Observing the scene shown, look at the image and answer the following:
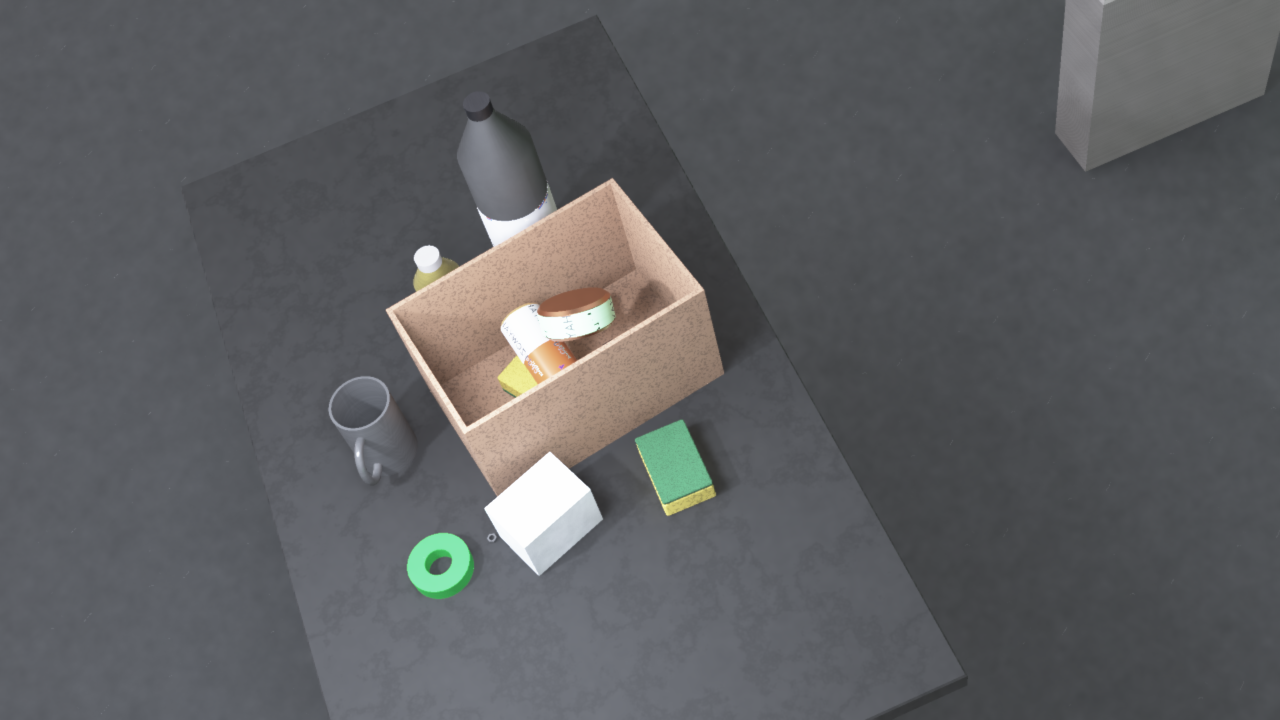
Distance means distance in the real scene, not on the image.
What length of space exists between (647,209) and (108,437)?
1.31 metres

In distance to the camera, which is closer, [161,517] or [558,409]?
[558,409]

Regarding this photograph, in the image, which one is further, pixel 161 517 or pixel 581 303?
pixel 161 517

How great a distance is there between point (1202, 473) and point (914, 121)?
2.820 ft

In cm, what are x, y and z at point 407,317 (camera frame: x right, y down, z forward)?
(-26.4, -4.8, 170.8)

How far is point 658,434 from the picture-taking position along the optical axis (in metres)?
1.70

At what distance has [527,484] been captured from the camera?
64.87 inches

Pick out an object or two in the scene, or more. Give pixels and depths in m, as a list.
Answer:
- can [576, 314]: 1.655 m
- bottle [502, 170]: 1.680 m

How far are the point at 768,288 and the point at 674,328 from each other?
3.365ft

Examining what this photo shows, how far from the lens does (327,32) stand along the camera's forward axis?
3.21 m

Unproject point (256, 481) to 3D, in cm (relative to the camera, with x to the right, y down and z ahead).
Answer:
(-66.7, 21.1, 262.1)

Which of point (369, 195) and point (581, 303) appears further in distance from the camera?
point (369, 195)

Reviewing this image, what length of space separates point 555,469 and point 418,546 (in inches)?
7.25

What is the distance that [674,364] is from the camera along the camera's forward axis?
1698mm

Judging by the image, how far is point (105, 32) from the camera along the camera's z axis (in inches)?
131.61

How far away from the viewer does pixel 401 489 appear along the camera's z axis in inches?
69.23

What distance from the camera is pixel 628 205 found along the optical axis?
171.0cm

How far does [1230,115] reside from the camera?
105.54 inches
